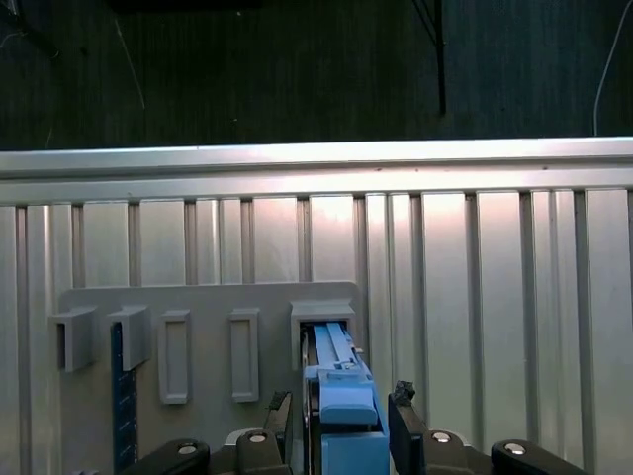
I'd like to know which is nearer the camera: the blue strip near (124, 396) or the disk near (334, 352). disk
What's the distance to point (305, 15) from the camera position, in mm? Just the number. 1100
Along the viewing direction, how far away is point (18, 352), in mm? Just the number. 268
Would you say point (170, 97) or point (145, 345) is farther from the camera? point (170, 97)
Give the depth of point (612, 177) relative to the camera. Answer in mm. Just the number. 280
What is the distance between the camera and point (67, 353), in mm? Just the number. 239
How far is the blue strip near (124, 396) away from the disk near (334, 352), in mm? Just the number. 158
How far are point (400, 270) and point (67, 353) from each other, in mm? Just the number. 221
